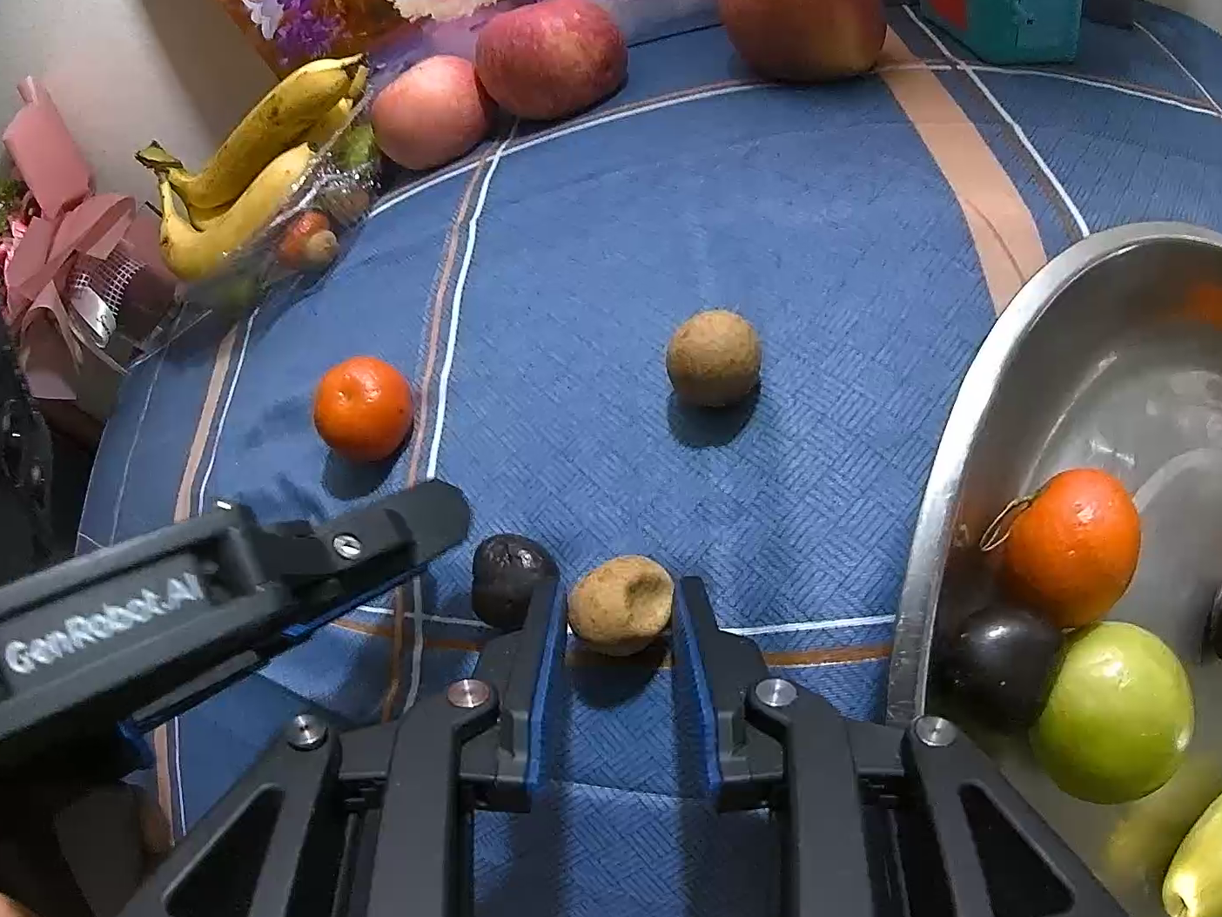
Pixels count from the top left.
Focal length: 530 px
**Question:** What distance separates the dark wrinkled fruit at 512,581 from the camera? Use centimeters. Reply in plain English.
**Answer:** From where the picture was taken, the dark wrinkled fruit at 512,581 is about 13.7 cm away.

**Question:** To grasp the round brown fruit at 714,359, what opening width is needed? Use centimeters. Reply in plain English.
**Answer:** The true width of the round brown fruit at 714,359 is 2.5 cm.

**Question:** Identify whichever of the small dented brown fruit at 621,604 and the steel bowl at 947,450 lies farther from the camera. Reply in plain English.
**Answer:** Of the small dented brown fruit at 621,604 and the steel bowl at 947,450, the camera is farther from the small dented brown fruit.

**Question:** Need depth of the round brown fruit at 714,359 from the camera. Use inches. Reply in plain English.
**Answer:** The camera sees the round brown fruit at 714,359 at a depth of 5.2 in.

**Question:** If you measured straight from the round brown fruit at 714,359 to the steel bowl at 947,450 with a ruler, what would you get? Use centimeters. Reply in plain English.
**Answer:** Taking depth into account, the round brown fruit at 714,359 and the steel bowl at 947,450 are 6.2 cm apart.

